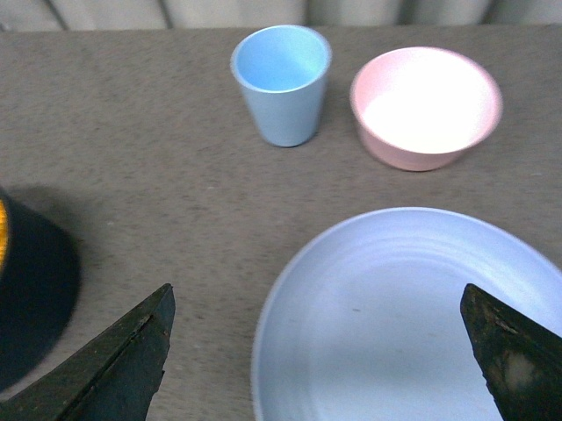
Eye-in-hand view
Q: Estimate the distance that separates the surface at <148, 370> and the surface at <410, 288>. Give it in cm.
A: I'd say 21.8 cm.
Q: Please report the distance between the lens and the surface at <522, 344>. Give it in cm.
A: The depth is 7.7 cm.
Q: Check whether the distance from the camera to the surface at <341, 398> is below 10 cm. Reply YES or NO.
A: NO
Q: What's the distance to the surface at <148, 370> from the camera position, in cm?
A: Maybe 8.5 cm.
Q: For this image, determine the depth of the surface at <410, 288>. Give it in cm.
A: The surface at <410, 288> sits about 26.0 cm away.
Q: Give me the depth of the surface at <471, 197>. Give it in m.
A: Maybe 0.294 m.
